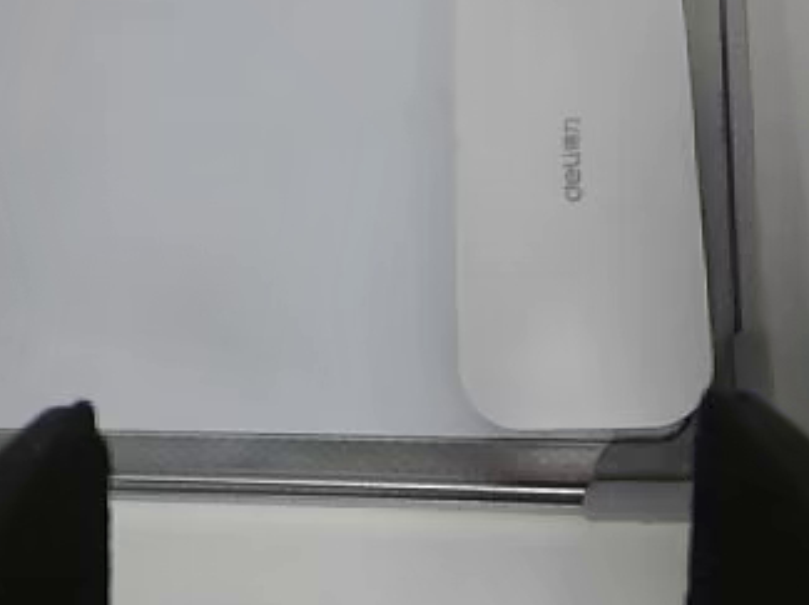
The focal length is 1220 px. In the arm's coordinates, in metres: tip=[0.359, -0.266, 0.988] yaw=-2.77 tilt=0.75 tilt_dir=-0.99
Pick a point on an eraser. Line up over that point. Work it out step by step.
Eraser: at (573, 227)
Going straight down, the gripper lands at: (528, 554)
Offset right in the picture ≈ 0.017 m
Offset up in the picture ≈ 0.081 m
Picture right, in the arm's axes = (cos(yaw), sin(yaw)) = (cos(-2.77), sin(-2.77)) = (-0.932, -0.363)
Picture up, in the arm's axes = (-sin(yaw), cos(yaw)) = (0.363, -0.932)
Move = offset right × picture right + offset up × picture up = 0.017 × (-0.932, -0.363) + 0.081 × (0.363, -0.932) = (0.014, -0.082) m
Goal = tip + move = (0.359, -0.266) + (0.014, -0.082) = (0.373, -0.348) m
Length of the move = √(0.014² + (-0.082)²) = 0.083 m
Lined up to begin with (within 0.02 m)? 0.083 ≥ 0.02, so no
